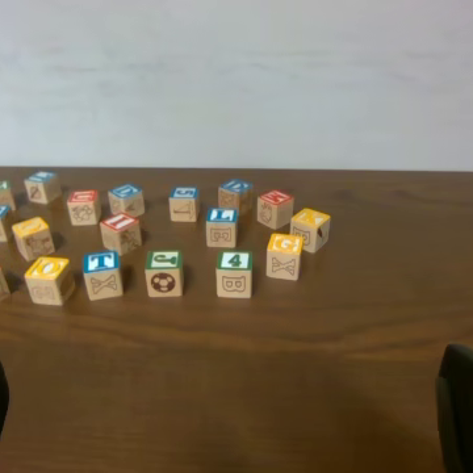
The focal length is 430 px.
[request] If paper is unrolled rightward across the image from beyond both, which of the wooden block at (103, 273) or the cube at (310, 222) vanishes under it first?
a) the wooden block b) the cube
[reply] a
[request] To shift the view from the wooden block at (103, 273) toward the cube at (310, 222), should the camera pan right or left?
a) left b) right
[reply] b
